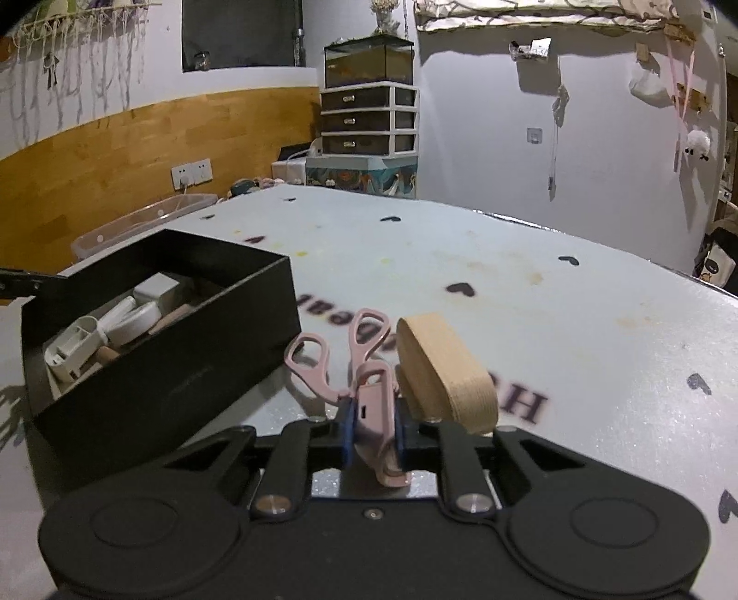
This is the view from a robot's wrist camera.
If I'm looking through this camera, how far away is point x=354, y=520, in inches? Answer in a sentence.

Looking through the camera, point x=354, y=520 is about 2.1 in away.

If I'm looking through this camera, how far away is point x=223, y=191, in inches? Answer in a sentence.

Looking through the camera, point x=223, y=191 is about 48.0 in away.

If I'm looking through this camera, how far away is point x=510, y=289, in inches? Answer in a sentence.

Looking through the camera, point x=510, y=289 is about 12.1 in away.

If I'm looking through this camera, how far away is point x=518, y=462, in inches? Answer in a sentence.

Looking through the camera, point x=518, y=462 is about 2.7 in away.

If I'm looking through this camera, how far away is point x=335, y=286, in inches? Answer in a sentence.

Looking through the camera, point x=335, y=286 is about 12.6 in away.

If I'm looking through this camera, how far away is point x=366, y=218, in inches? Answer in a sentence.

Looking through the camera, point x=366, y=218 is about 19.5 in away.

